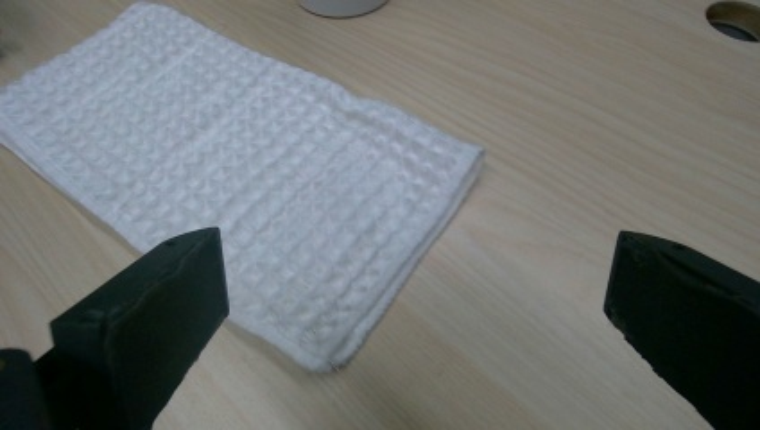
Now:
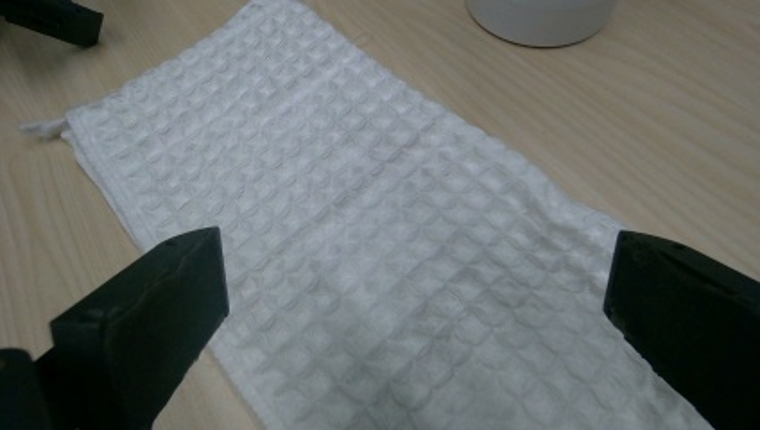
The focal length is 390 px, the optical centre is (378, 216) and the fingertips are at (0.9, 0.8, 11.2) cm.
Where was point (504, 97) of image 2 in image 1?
[319, 48]
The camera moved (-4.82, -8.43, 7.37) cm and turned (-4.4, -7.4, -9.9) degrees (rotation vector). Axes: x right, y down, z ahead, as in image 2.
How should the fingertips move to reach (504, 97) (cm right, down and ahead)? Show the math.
Match in image 1: (319, 48)
Lens distortion: small
With the camera's turn undone = (319, 48) rotated by (4.4, 7.4, 9.9) degrees = (402, 9)
Disparity in x = 402 - 504 = -102 px
Pixels from centre = 402 - 378 = 24 px
Depth = (focal length * move right - pixels from centre * move ahead) / disparity = (390 * (-4.82) - 24 * 7.37) / (-102) = (-1879.8 - 176.88) / (-102) = -2056.68 / (-102) = 20.2 cm
Right of the camera = (x - centre x) * depth / focal length = (504 - 378) * 20.2 / 390 = 6.5 cm
Down from the camera = (y - centre y) * depth / focal length = (97 - 216) * 20.2 / 390 = -6.2 cm
Offset = (right, down, depth) - fingertips = (6.5, -6.2, 20.2) - (0.9, 0.8, 11.2) = (5.6, -7.0, 9.0) cm
Would closing now pinch that exact spot? no
